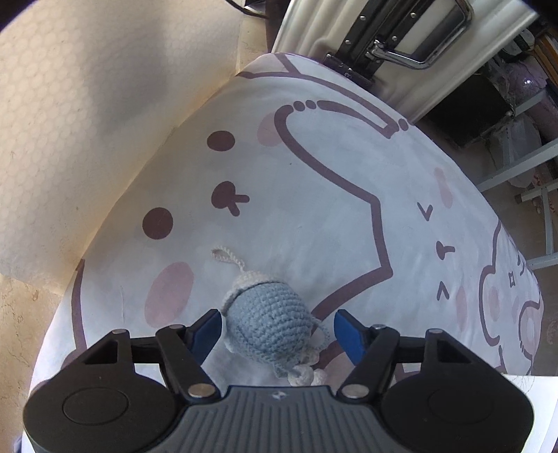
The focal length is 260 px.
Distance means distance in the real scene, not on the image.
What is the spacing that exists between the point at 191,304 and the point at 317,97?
22.9 centimetres

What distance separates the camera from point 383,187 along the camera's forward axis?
0.229 meters

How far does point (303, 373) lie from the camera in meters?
0.136

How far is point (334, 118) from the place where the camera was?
0.761 ft

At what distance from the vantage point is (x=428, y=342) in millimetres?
81

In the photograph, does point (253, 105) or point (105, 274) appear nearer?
point (105, 274)

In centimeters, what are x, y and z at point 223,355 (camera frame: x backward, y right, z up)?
(-16.3, -3.7, -6.8)

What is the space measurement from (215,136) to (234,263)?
110 millimetres

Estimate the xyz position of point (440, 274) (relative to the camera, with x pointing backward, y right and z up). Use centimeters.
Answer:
(-23.1, 16.6, -2.0)

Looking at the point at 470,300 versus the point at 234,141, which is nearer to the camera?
the point at 234,141

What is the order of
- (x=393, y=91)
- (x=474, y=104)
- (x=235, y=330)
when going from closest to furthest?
(x=235, y=330), (x=393, y=91), (x=474, y=104)

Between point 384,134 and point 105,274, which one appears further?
point 384,134

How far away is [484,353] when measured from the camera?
0.238m

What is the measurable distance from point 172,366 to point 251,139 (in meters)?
0.189

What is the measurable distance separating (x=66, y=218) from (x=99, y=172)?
0.137 ft

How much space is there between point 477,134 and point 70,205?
0.810 m

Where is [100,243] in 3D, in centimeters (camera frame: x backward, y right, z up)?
(-16.6, -13.5, 0.9)

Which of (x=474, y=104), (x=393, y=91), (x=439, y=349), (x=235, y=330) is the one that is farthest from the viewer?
(x=474, y=104)

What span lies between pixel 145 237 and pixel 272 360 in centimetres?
12.2

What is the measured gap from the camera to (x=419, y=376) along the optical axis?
6.1 centimetres

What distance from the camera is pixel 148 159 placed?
0.190 m

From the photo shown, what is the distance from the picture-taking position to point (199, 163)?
0.191 meters

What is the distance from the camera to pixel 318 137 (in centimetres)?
22.2
